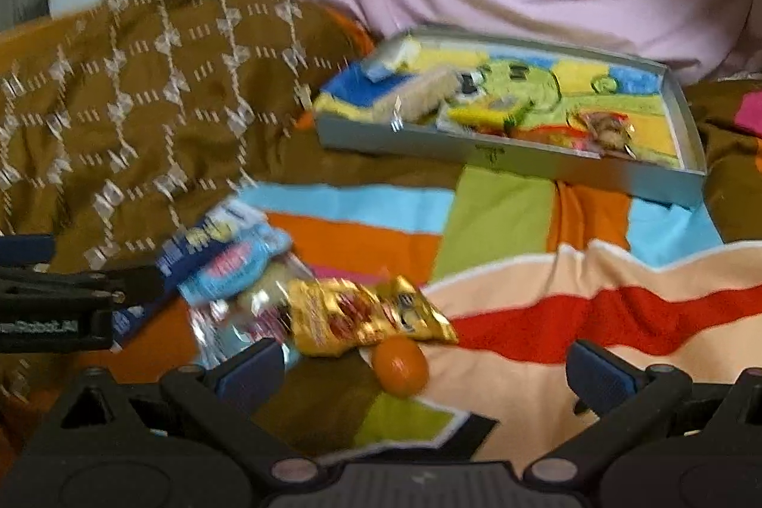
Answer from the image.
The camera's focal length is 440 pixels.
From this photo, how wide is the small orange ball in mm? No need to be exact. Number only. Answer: 30
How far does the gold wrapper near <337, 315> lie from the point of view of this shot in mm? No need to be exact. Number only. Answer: 277
